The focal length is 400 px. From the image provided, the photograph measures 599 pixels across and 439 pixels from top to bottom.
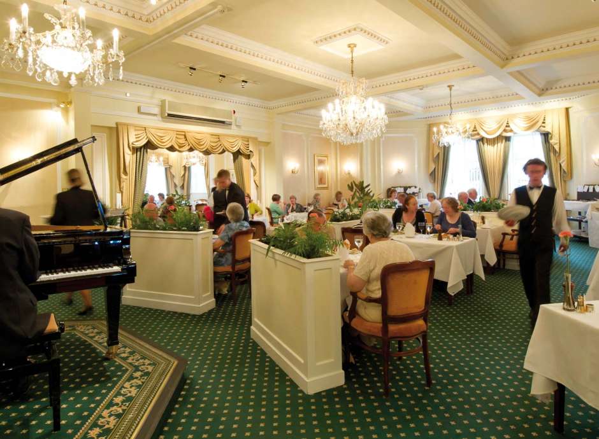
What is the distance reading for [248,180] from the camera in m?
10.5

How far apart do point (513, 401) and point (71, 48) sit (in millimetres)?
5162

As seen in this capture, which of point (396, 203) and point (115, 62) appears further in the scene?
point (396, 203)

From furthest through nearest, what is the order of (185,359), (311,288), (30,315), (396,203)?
(396,203) > (185,359) > (311,288) > (30,315)

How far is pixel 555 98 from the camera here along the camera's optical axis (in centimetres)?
1071

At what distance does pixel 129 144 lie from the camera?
26.8 ft

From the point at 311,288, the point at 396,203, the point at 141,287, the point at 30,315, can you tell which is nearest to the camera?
the point at 30,315

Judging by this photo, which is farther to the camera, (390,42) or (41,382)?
(390,42)

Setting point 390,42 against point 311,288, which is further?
point 390,42

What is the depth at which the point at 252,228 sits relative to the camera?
235 inches

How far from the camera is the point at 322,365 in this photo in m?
3.11

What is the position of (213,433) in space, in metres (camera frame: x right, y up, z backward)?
(-0.55, -1.39, -2.58)

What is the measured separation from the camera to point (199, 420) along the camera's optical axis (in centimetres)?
273

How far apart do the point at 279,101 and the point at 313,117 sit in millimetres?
2515

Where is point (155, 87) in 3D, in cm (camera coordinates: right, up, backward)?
(-307, 282, -851)

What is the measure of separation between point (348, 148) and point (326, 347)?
11.5 meters

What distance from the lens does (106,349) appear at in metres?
3.80

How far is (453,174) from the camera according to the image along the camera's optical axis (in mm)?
13445

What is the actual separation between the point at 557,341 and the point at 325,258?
5.06 ft

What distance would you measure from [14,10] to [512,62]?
7646 millimetres

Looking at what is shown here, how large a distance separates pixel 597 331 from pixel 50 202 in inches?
337

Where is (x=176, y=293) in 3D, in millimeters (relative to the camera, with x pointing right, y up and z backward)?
(-1569, -944, -5070)

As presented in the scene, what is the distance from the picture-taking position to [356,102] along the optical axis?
727 cm
